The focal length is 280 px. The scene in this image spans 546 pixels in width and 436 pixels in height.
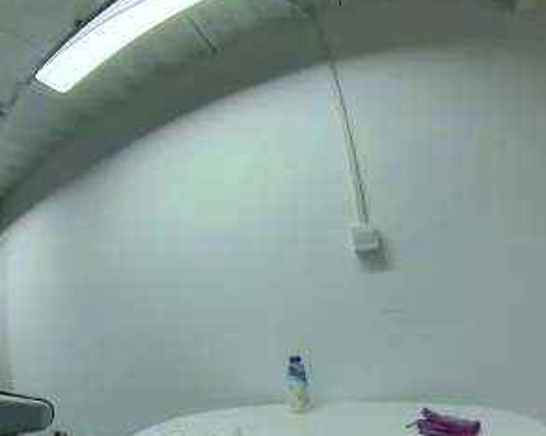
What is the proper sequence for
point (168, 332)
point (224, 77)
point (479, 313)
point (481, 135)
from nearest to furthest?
point (479, 313) < point (481, 135) < point (168, 332) < point (224, 77)

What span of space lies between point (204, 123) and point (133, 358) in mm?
1309

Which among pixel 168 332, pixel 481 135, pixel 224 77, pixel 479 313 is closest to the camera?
pixel 479 313

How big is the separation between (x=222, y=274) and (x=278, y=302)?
29.3 centimetres

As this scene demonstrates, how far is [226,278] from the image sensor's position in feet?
3.94

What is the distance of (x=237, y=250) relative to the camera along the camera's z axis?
47.98 inches

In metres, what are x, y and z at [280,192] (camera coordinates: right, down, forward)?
(0.031, -0.108, 1.223)

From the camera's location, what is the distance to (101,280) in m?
1.54

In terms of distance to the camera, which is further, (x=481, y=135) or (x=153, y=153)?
(x=153, y=153)

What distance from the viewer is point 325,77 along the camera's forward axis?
52.25 inches

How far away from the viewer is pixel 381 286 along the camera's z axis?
95.9 centimetres

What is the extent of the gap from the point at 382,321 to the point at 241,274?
0.61 meters

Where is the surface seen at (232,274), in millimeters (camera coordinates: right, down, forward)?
(-179, 240, 1196)

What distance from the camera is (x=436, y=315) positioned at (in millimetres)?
854

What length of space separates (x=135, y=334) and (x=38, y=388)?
4.773ft

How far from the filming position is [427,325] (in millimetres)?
856

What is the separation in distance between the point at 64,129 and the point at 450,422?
284.3 cm

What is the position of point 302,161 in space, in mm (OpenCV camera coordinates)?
(125, -244, 1230)

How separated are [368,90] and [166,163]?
106.1cm

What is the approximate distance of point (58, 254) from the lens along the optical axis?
179.9cm

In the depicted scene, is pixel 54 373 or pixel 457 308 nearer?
pixel 457 308

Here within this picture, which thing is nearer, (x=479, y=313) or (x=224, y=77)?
(x=479, y=313)

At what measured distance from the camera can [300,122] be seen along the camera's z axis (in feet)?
4.24
